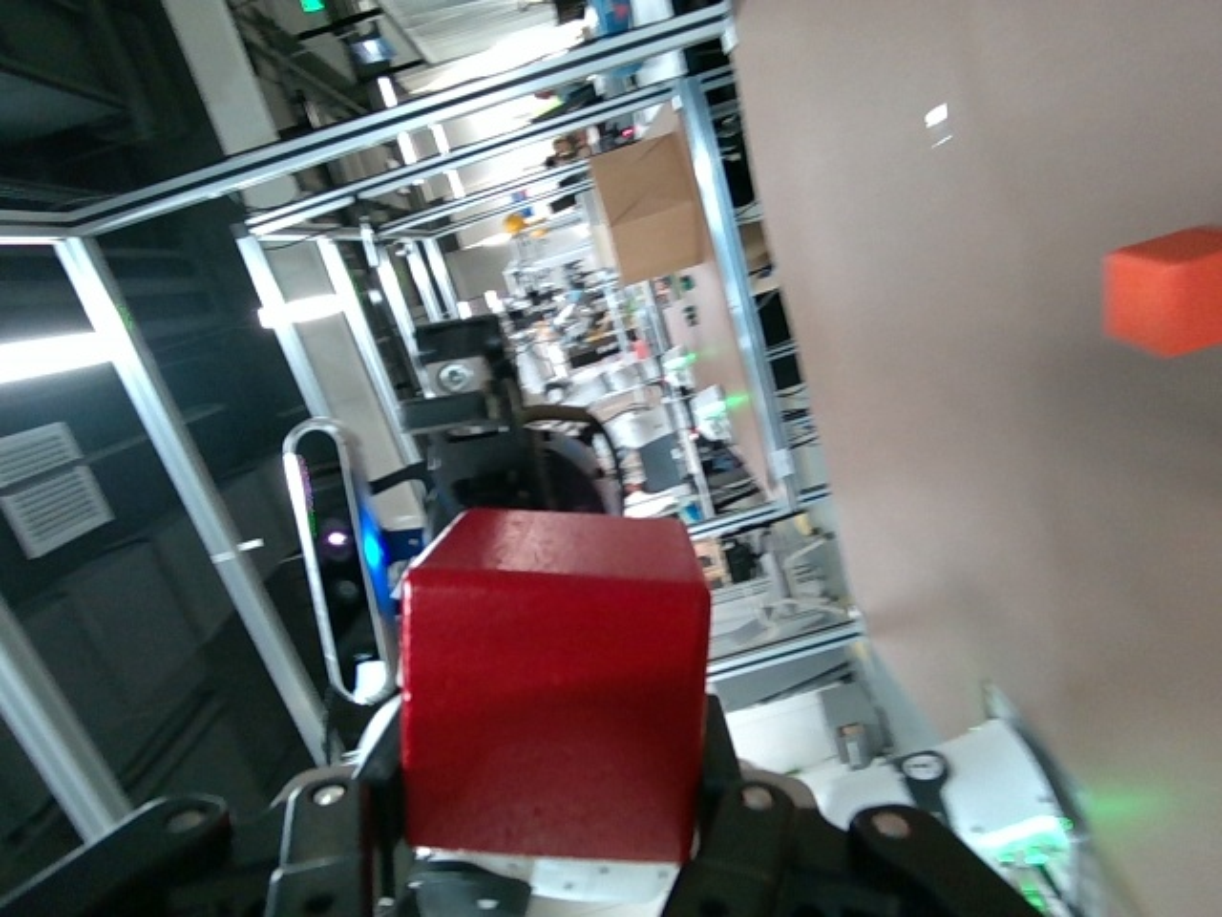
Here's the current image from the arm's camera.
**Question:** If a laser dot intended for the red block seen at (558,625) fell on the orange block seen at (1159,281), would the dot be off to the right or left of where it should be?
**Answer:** right

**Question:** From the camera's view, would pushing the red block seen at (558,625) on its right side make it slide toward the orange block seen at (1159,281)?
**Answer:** no

